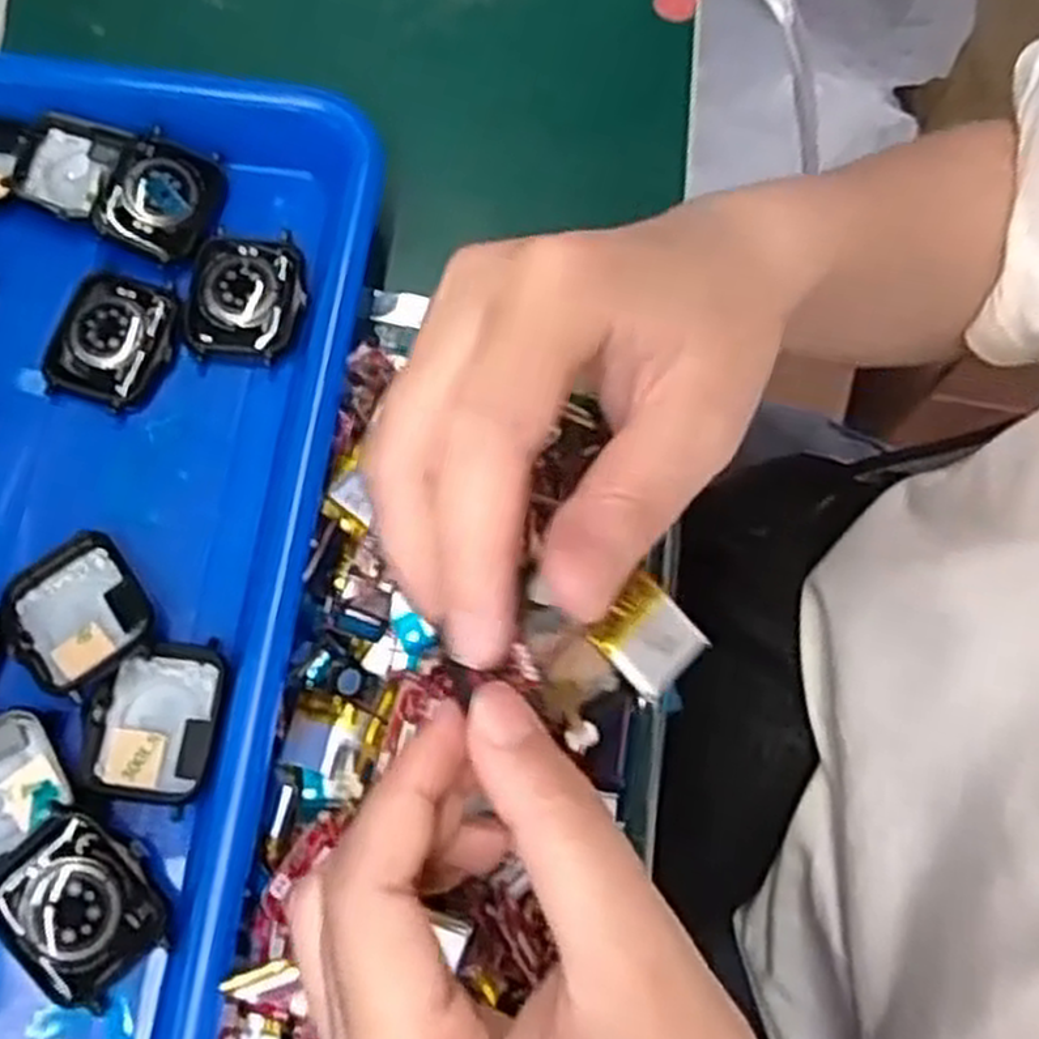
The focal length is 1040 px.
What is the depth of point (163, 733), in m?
0.284
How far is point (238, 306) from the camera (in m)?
0.335
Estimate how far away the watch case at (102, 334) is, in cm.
33.2
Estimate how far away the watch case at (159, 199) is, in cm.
34.9
